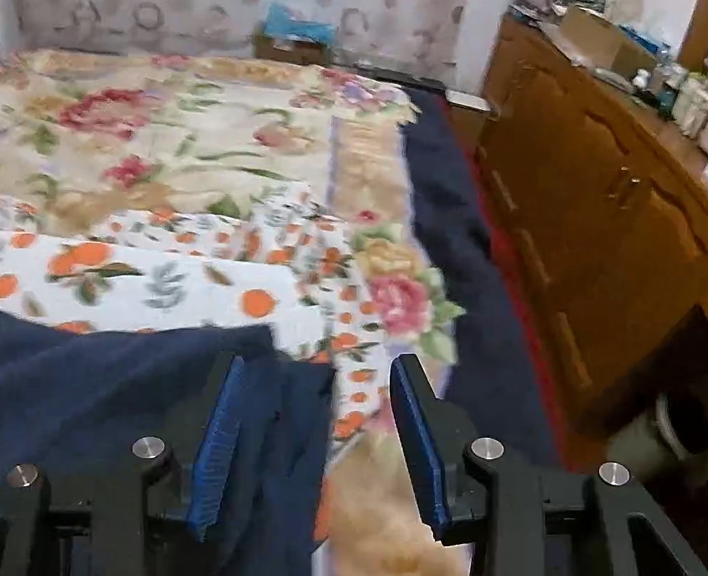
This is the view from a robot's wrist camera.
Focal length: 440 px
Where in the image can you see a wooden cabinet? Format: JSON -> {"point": [624, 225]}
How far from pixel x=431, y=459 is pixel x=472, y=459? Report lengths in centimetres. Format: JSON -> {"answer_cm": 0.8}
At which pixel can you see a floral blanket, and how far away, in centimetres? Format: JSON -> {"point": [151, 142], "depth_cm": 74.9}
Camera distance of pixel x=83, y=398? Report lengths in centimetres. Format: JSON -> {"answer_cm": 16.5}
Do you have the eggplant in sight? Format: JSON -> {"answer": false}
